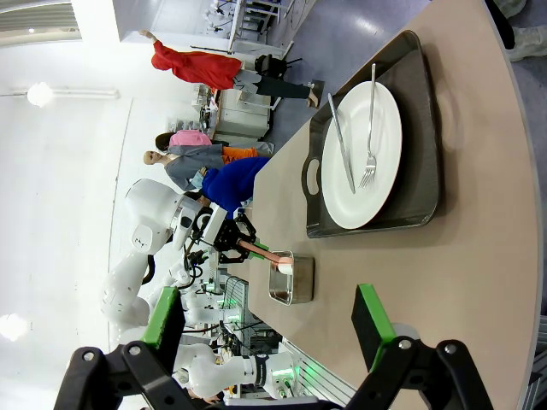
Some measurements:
(1) Estimate the distance that separates the table at 479,283 and the spot at 266,305. Roughly is fine. Don't use digits.
Solution: eighty-three centimetres
(2) From the camera's point of view, which is nearer: the table at 479,283 or the spot at 323,295?
Solution: the table at 479,283
(3) Compared with the spot at 266,305, is the spot at 78,324 farther from the camera? Yes or no?
Solution: yes
(4) The spot at 27,75 closer than 270 centimetres to the lens? Yes or no?
Solution: no
(5) Straight-line distance, the spot at 22,233 to the spot at 37,293? Roughly is fine. Don't use digits.
Solution: one hundred one centimetres
(6) What depth does the camera see the spot at 37,293 at? Roughly is fine. Don't use digits.
Solution: three hundred eighty-eight centimetres
(7) Estimate the camera's range to the spot at 51,65. Roughly is fine. Don't use digits.
Solution: three hundred seventy centimetres
